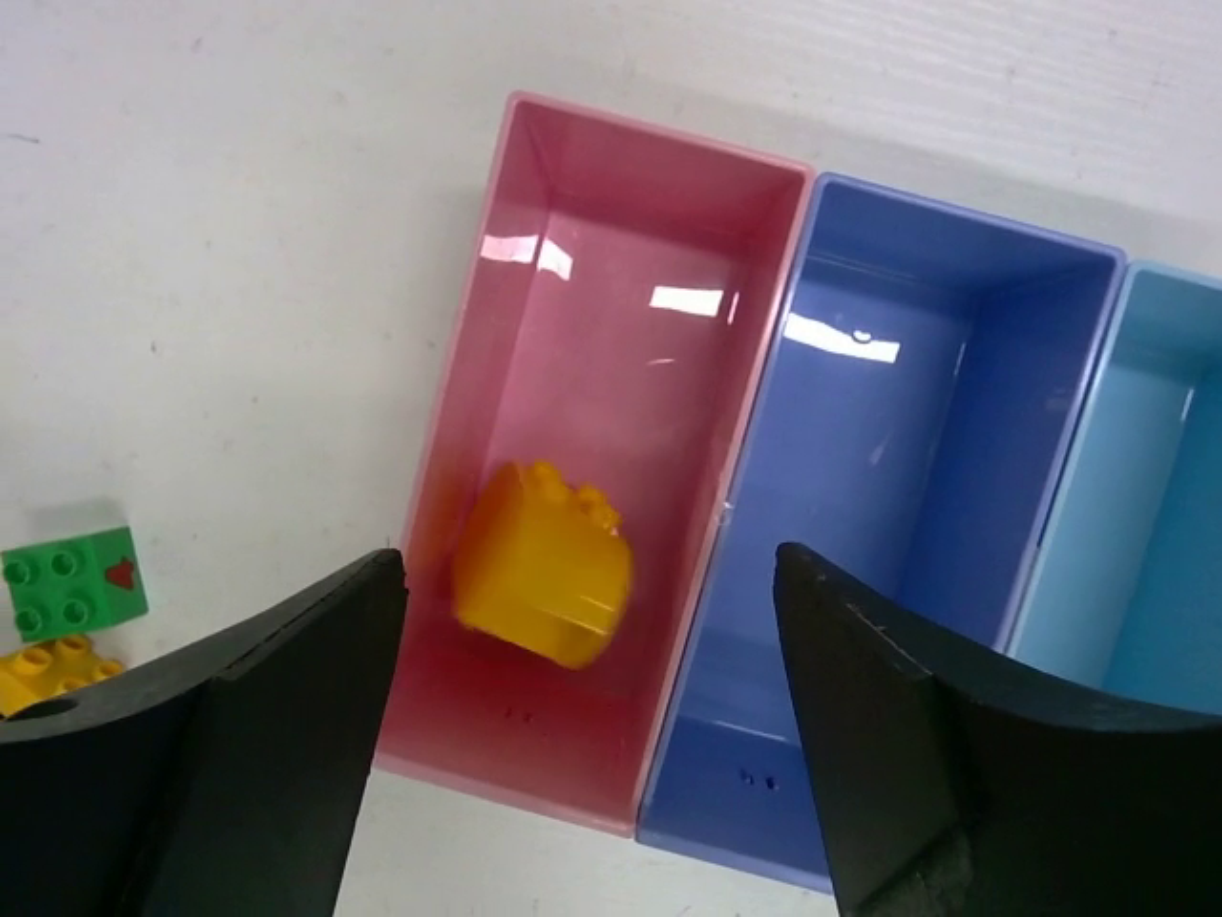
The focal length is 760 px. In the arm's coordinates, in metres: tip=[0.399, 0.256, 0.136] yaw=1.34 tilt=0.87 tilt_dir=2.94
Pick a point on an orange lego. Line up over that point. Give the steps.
Orange lego: at (541, 558)
Spot straight below the gripper: (607, 526)
Offset right in the picture ≈ -0.020 m
Offset up in the picture ≈ -0.009 m
Picture right, in the arm's axes = (cos(yaw), sin(yaw)) = (cos(1.34), sin(1.34)) = (0.229, 0.973)
Picture up, in the arm's axes = (-sin(yaw), cos(yaw)) = (-0.973, 0.229)
Move = offset right × picture right + offset up × picture up = -0.020 × (0.229, 0.973) + (-0.009) × (-0.973, 0.229) = (0.004, -0.022) m
New position = tip + move = (0.399, 0.256) + (0.004, -0.022) = (0.403, 0.234) m
Length of the move = √(0.004² + (-0.022)²) = 0.022 m
Already lined up (within 0.02 m)? 0.022 ≥ 0.02, so no
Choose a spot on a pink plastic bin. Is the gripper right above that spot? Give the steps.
Pink plastic bin: at (638, 243)
Spot straight below the gripper: (607, 526)
Offset right in the picture ≈ 0.010 m
Offset up in the picture ≈ 0.090 m
Picture right, in the arm's axes = (cos(yaw), sin(yaw)) = (cos(1.34), sin(1.34)) = (0.229, 0.973)
Picture up, in the arm's axes = (-sin(yaw), cos(yaw)) = (-0.973, 0.229)
Move = offset right × picture right + offset up × picture up = 0.010 × (0.229, 0.973) + 0.090 × (-0.973, 0.229) = (-0.085, 0.030) m
New position = tip + move = (0.399, 0.256) + (-0.085, 0.030) = (0.314, 0.286) m
Length of the move = √((-0.085)² + 0.030²) = 0.090 m
Lined up (within 0.02 m)? 0.090 ≥ 0.02, so no
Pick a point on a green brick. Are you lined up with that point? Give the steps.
Green brick: at (69, 583)
Spot straight below the gripper: (607, 526)
Offset right in the picture ≈ -0.176 m
Offset up in the picture ≈ -0.018 m
Picture right, in the arm's axes = (cos(yaw), sin(yaw)) = (cos(1.34), sin(1.34)) = (0.229, 0.973)
Picture up, in the arm's axes = (-sin(yaw), cos(yaw)) = (-0.973, 0.229)
Move = offset right × picture right + offset up × picture up = -0.176 × (0.229, 0.973) + (-0.018) × (-0.973, 0.229) = (-0.023, -0.175) m
New position = tip + move = (0.399, 0.256) + (-0.023, -0.175) = (0.376, 0.081) m
Length of the move = √((-0.023)² + (-0.175)²) = 0.177 m
Lined up (within 0.02 m)? 0.177 ≥ 0.02, so no
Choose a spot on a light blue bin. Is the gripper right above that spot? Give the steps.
Light blue bin: at (1121, 606)
Spot straight below the gripper: (607, 526)
Offset right in the picture ≈ 0.167 m
Offset up in the picture ≈ -0.030 m
Picture right, in the arm's axes = (cos(yaw), sin(yaw)) = (cos(1.34), sin(1.34)) = (0.229, 0.973)
Picture up, in the arm's axes = (-sin(yaw), cos(yaw)) = (-0.973, 0.229)
Move = offset right × picture right + offset up × picture up = 0.167 × (0.229, 0.973) + (-0.030) × (-0.973, 0.229) = (0.067, 0.156) m
New position = tip + move = (0.399, 0.256) + (0.067, 0.156) = (0.466, 0.412) m
Length of the move = √(0.067² + 0.156²) = 0.170 m
Lined up (within 0.02 m)? 0.170 ≥ 0.02, so no
